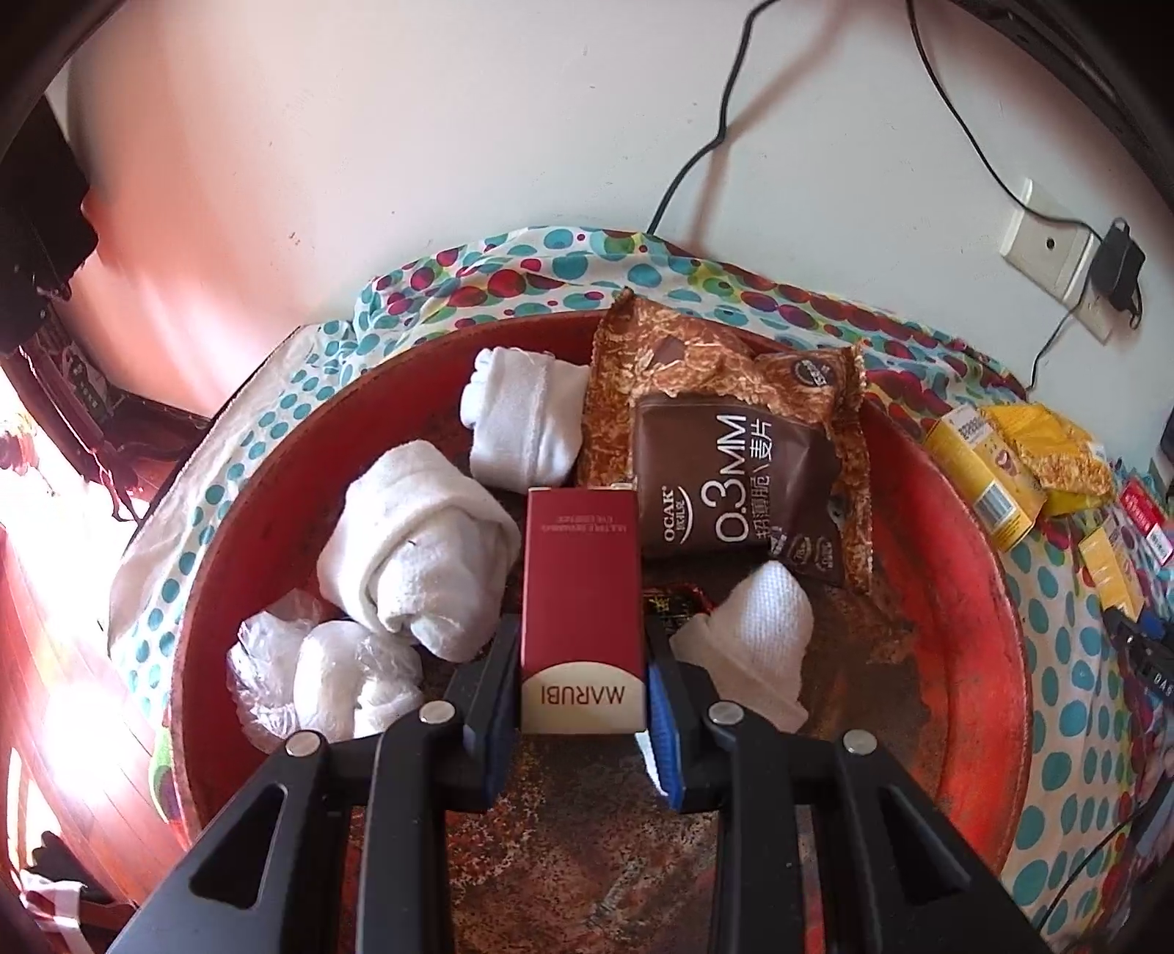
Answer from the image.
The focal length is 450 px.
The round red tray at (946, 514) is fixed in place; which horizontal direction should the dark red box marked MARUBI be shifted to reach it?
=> Right
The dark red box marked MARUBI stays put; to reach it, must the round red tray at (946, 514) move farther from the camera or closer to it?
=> Closer
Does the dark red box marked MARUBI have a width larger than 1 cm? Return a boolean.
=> True
